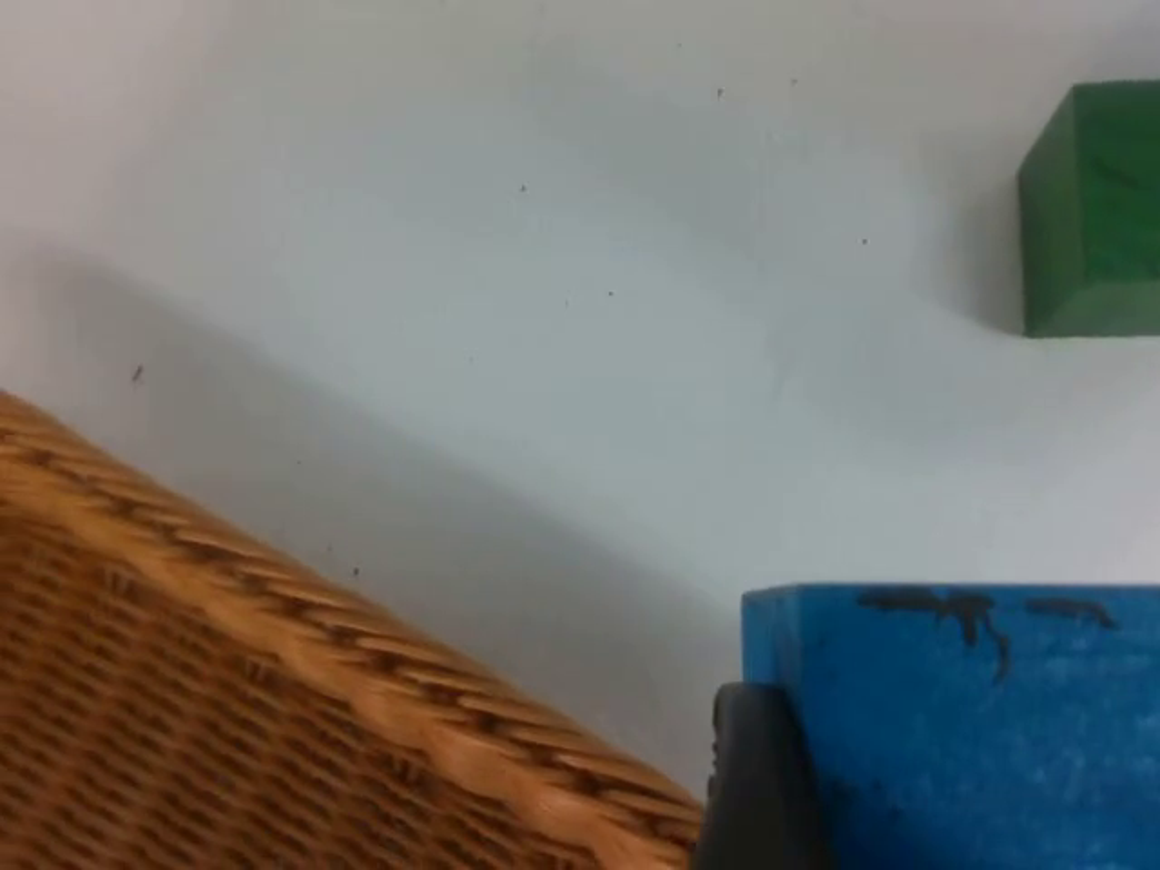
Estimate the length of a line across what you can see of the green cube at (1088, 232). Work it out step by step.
Real span ~ 6.4 cm
Endpoints: (1088, 84), (1088, 336)
Span in the image = 336 - 84 = 252 px
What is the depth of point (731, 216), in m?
0.314
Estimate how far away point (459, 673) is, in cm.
24.0
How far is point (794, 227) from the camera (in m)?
0.311
